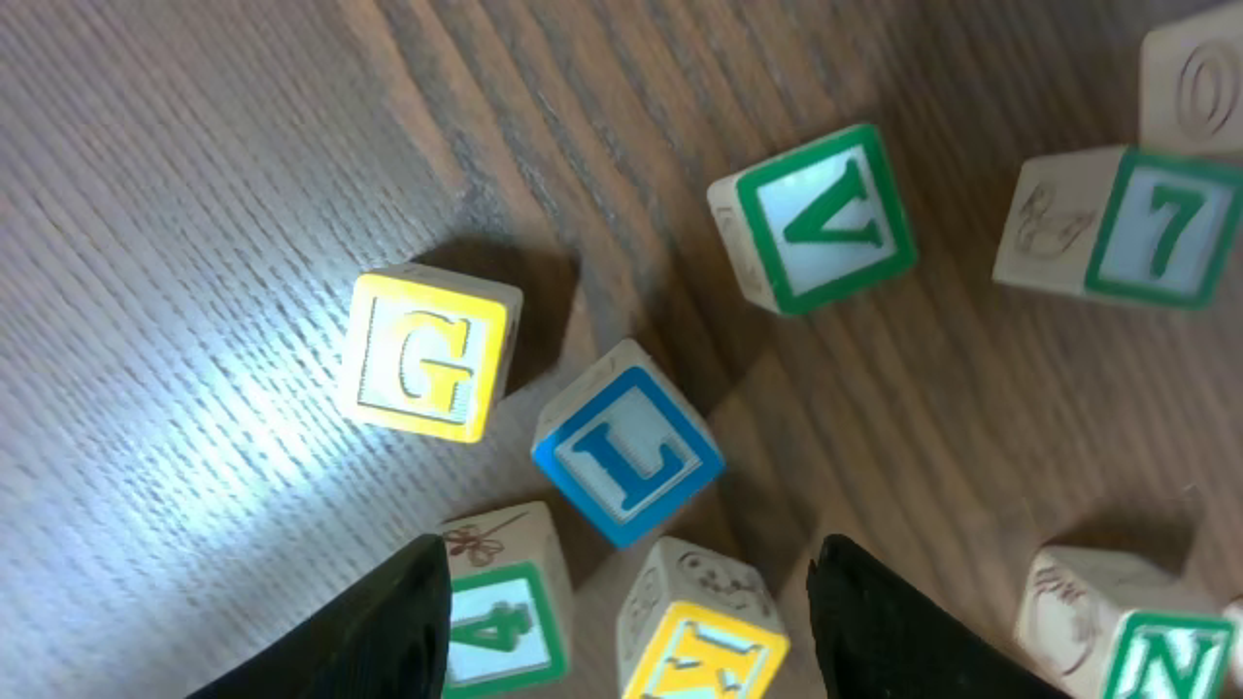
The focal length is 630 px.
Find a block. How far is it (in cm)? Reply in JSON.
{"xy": [628, 455], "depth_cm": 13.2}
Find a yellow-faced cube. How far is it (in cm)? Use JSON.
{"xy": [702, 632], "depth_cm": 14.2}
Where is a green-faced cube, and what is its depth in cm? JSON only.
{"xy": [808, 214], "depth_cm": 12.4}
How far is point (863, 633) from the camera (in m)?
0.075
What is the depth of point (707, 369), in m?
0.161
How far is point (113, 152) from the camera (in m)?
0.143
